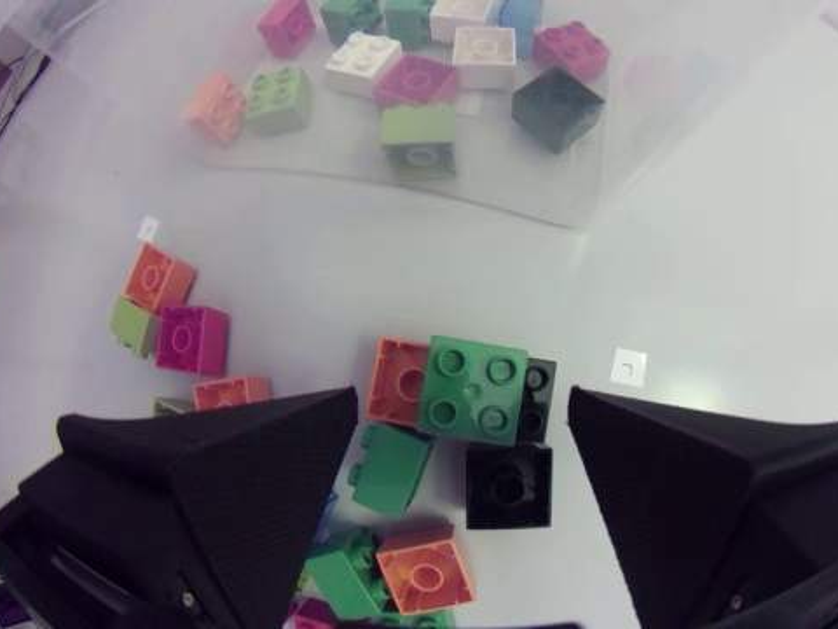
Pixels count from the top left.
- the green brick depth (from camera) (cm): 12.2
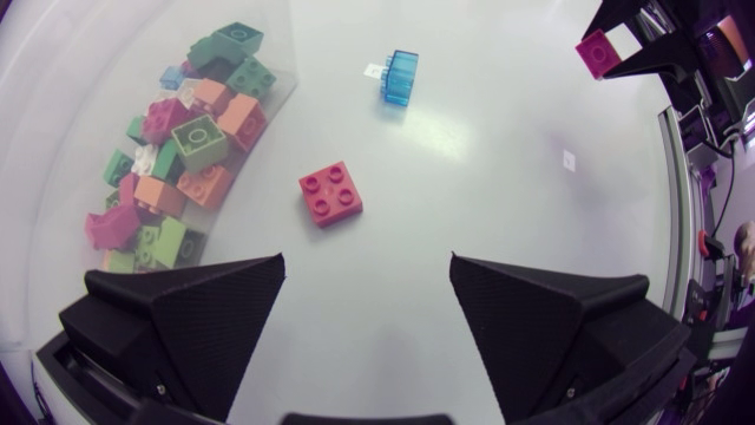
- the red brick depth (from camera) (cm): 16.3
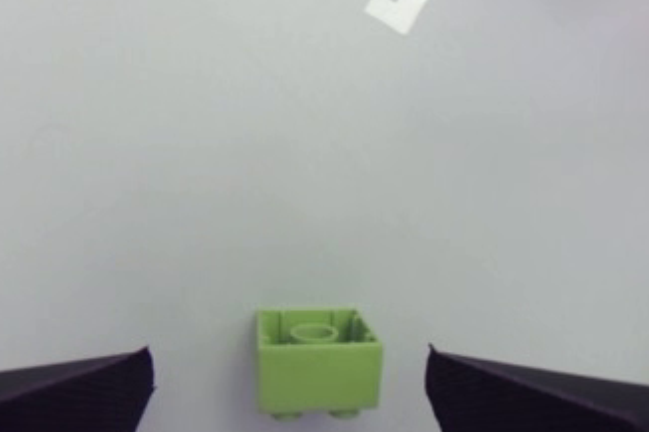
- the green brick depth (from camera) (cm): 10.8
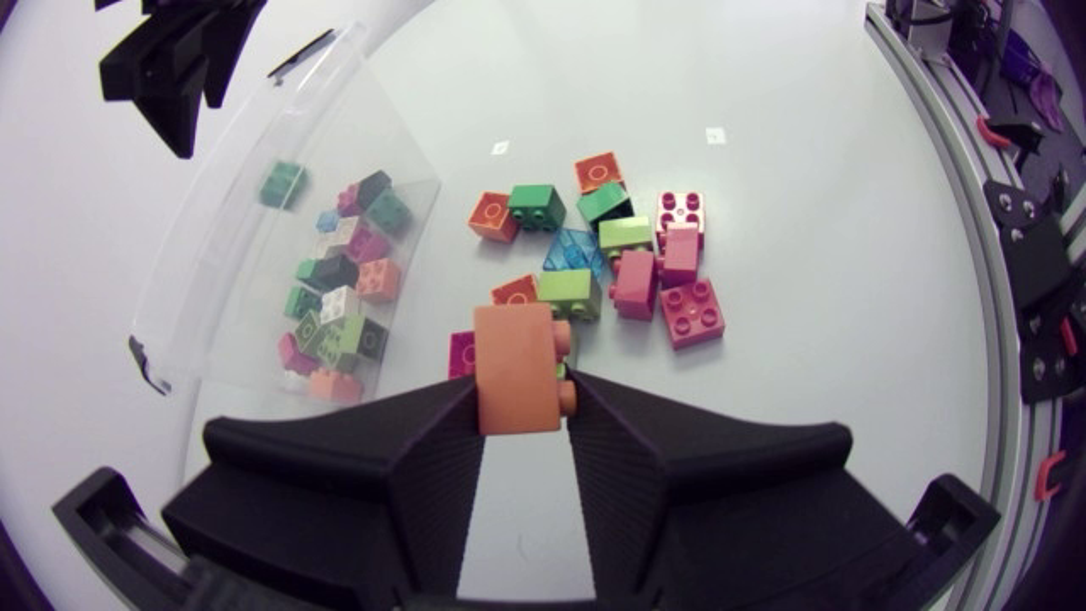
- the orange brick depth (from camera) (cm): 8.8
